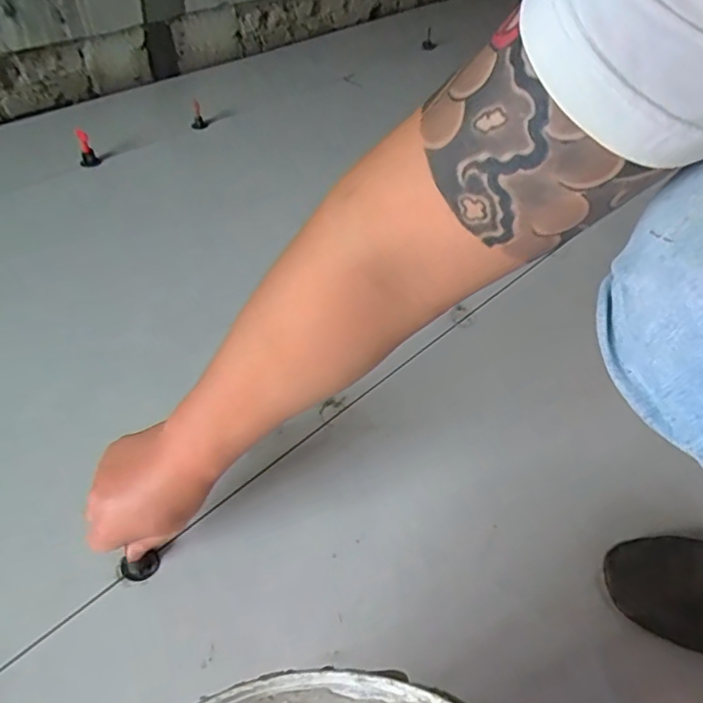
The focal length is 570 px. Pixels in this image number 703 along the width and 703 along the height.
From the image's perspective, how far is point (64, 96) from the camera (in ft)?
4.190

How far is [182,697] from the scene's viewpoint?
0.460 meters

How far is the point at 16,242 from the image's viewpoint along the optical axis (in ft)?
3.469

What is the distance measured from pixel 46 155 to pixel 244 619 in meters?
1.133

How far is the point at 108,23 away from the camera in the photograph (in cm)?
124.1

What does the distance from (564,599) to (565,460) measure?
0.145 m

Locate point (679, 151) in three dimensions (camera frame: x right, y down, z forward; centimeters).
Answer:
(11.8, -7.2, 20.5)

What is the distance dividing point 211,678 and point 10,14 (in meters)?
1.265

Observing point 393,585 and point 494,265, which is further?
point 393,585

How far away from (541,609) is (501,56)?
0.469 m

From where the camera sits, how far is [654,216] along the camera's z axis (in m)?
0.241

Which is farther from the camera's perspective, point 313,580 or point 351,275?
point 313,580

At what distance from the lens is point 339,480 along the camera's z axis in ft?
1.998

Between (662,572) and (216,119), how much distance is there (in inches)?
45.17

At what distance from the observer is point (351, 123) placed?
57.42 inches

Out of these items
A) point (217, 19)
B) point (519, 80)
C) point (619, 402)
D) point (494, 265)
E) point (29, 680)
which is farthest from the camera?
point (217, 19)

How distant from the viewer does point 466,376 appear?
0.665 metres

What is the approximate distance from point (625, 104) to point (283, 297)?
0.630 ft

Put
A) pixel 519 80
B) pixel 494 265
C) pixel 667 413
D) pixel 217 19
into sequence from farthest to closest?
1. pixel 217 19
2. pixel 494 265
3. pixel 667 413
4. pixel 519 80

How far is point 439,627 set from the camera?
50.7cm

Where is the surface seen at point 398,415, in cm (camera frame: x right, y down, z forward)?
(5.3, 7.3, 65.5)

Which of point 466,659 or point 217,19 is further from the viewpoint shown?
point 217,19

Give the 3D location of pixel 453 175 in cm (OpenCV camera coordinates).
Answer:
(4.3, -7.5, 24.2)
